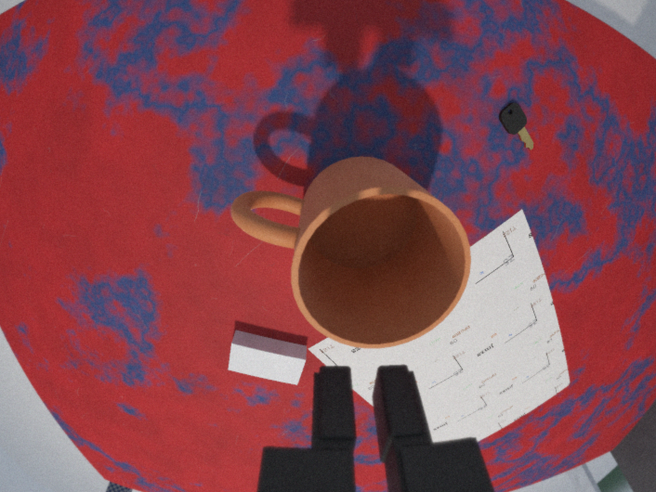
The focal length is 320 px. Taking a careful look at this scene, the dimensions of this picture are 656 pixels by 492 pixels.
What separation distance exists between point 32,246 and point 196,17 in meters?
0.260

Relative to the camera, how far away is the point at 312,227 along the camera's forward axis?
0.417 ft

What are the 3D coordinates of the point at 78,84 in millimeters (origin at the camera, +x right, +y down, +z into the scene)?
(-187, -122, 165)

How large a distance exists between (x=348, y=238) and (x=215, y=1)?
0.186 m

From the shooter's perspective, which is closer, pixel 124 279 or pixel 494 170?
pixel 494 170

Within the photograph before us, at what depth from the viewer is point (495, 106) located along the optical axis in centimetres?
18.5

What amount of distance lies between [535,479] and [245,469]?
2.059ft

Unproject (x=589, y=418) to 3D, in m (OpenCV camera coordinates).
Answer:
(0.469, 0.309, 0.375)

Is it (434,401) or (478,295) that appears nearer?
(478,295)

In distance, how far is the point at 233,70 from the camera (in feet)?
0.569

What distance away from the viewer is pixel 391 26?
0.539ft

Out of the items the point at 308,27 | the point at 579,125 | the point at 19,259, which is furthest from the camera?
the point at 19,259

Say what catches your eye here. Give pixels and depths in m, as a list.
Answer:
- mug (367, 252): 0.223 m
- key (516, 123): 0.186 m
- block (267, 357): 0.243 m

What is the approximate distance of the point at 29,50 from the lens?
0.144m

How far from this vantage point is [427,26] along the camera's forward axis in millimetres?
164

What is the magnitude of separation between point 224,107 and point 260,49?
4.4 cm

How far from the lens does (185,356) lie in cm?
26.7

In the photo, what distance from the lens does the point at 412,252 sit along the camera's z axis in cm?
20.7
